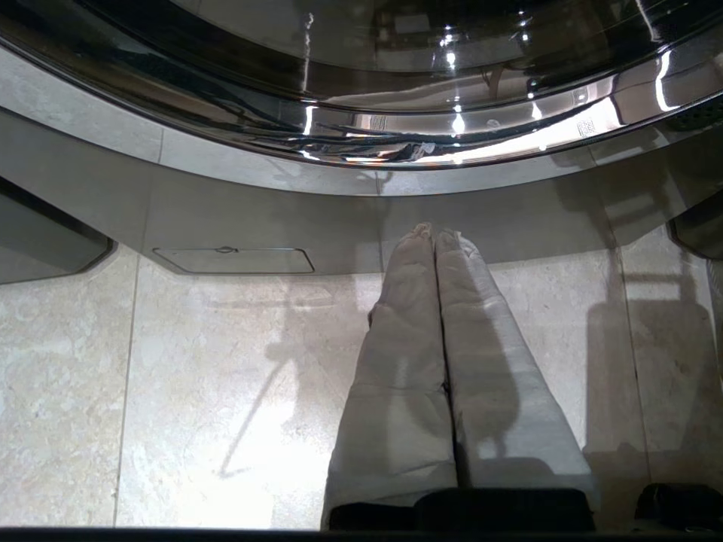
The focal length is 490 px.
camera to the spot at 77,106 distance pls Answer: 26.6cm.
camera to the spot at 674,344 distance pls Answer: 63.9cm.
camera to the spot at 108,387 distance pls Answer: 65.6cm.
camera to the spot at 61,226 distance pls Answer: 58.3cm.
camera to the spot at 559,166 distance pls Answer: 34.5cm.
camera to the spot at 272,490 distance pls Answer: 61.8cm.
